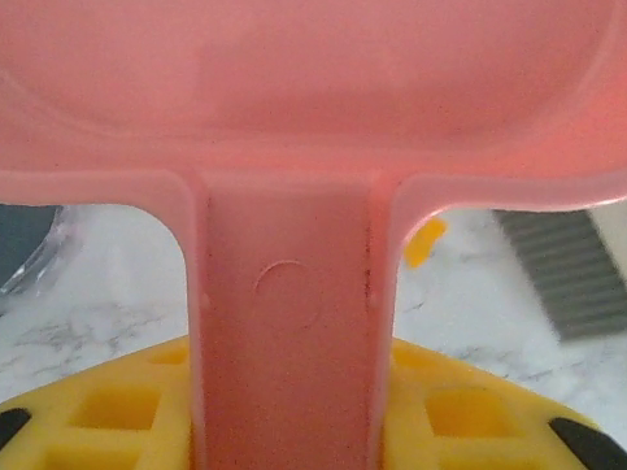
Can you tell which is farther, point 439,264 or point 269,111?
point 439,264

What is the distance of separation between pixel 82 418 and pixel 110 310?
0.303 metres

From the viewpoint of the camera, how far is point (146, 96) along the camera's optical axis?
8.7 centimetres

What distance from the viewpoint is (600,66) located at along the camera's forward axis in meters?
0.087

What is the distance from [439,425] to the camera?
7.4 cm

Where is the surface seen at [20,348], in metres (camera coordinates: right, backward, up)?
(-0.198, -0.336, -0.077)

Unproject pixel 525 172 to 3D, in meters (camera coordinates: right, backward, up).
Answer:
(0.031, -0.075, 0.009)

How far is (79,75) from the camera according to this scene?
0.279 ft

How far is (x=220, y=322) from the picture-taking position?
0.217 ft

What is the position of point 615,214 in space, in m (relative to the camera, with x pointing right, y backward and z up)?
(0.200, -0.344, 0.014)

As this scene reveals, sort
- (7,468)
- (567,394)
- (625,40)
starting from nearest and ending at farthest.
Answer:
(7,468), (625,40), (567,394)

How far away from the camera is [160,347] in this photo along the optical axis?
0.291 ft

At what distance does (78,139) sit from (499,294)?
0.409 m

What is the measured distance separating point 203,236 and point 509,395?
0.050m

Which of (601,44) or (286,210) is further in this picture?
(601,44)

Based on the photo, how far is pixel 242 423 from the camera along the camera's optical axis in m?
0.070

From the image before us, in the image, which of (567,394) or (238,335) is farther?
(567,394)

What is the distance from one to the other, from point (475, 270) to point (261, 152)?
0.384 m

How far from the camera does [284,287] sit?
0.216ft

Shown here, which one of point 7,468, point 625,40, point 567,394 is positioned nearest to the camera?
point 7,468

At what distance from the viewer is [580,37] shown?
0.088 m

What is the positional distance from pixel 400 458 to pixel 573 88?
0.068 meters
